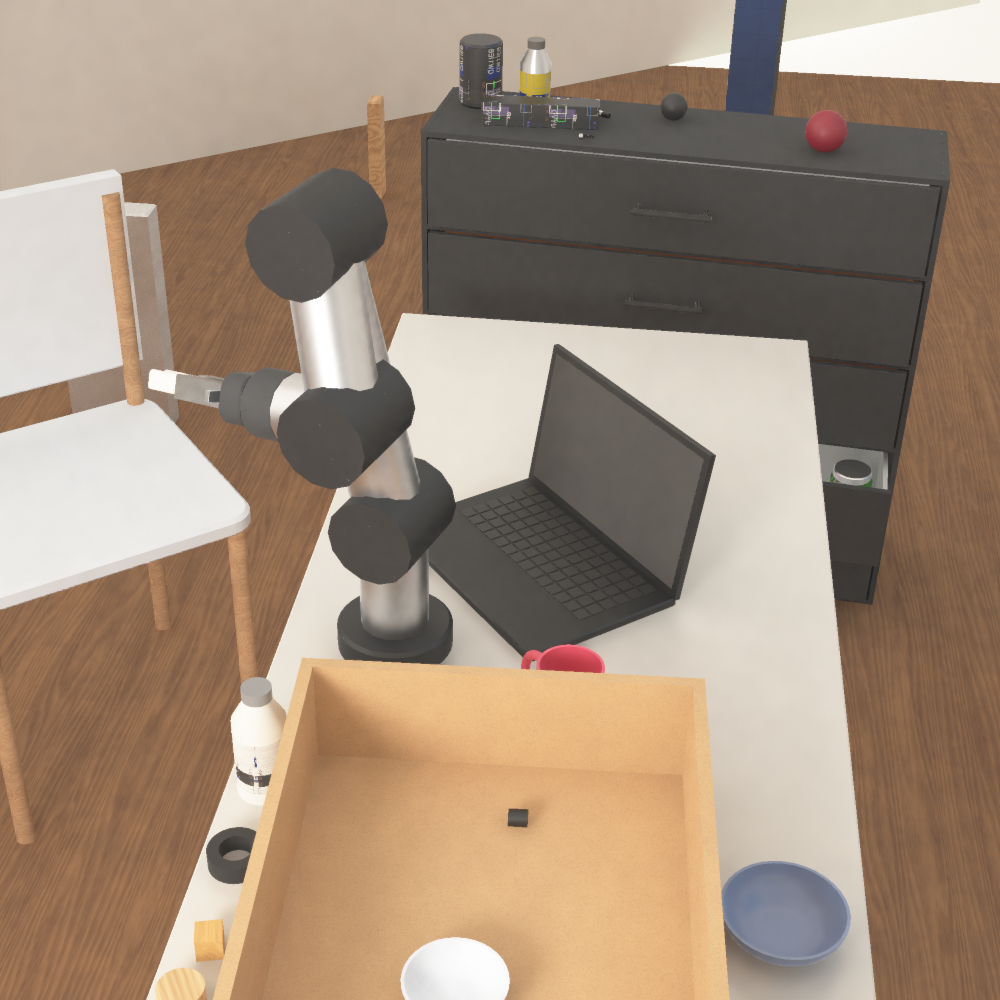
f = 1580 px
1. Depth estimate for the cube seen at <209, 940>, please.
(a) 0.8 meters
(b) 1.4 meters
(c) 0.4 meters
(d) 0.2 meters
(b) 1.4 meters
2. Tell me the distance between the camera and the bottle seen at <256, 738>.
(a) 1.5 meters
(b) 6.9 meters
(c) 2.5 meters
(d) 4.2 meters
(a) 1.5 meters
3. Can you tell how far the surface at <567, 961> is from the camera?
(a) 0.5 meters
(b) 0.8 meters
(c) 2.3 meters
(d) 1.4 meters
(d) 1.4 meters
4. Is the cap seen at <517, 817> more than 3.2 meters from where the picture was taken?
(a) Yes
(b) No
(b) No
